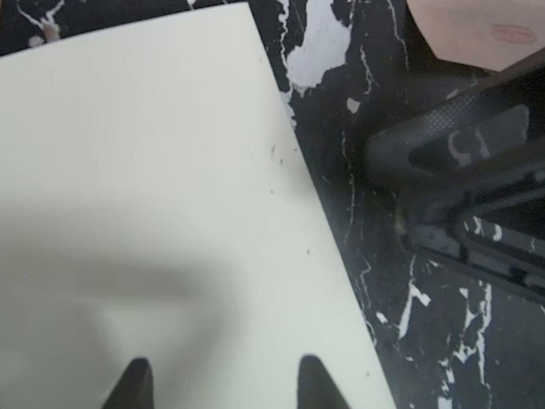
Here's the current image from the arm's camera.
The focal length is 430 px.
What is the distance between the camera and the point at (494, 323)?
7.6 in
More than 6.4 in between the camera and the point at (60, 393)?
No
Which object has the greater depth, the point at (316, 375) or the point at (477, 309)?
The point at (477, 309)
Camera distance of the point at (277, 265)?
5.6 in
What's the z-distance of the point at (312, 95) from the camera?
5.9 in
